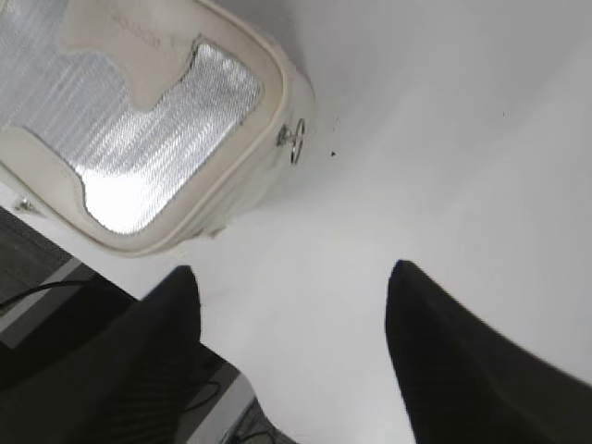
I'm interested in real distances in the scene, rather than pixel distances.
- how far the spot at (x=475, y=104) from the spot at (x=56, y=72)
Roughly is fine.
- Straight-line distance, the spot at (x=475, y=104) to the spot at (x=56, y=72): 269 mm.
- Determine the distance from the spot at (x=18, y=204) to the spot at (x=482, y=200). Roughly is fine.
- The 3D distance between the spot at (x=18, y=204) and the spot at (x=482, y=200) comes to 385 mm.
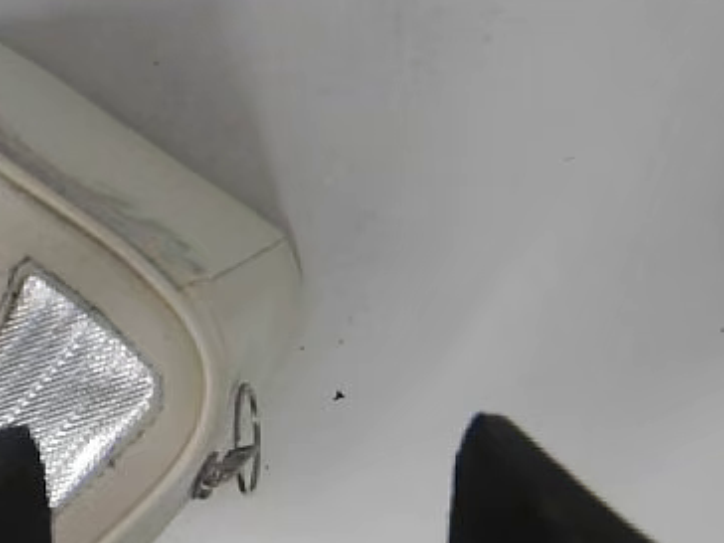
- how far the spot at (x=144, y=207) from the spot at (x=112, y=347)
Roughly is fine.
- Straight-line distance, the spot at (x=144, y=207) to the spot at (x=112, y=347): 48 mm.
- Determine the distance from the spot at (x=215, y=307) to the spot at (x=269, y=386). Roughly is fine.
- The 3D distance between the spot at (x=215, y=307) and the spot at (x=269, y=386) comes to 137 mm.
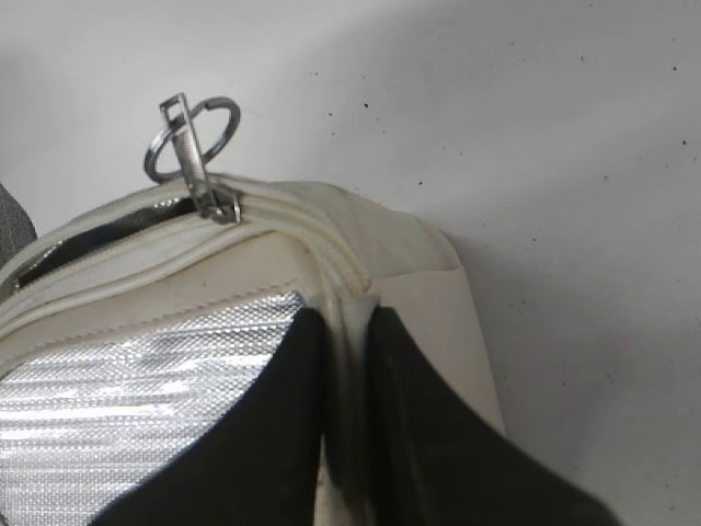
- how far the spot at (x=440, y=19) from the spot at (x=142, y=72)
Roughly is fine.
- Straight-line distance, the spot at (x=440, y=19) to the spot at (x=142, y=72): 160 mm.
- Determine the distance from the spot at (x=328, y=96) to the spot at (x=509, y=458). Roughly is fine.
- The 3D distance between the spot at (x=328, y=96) and the spot at (x=509, y=458) comes to 213 mm.
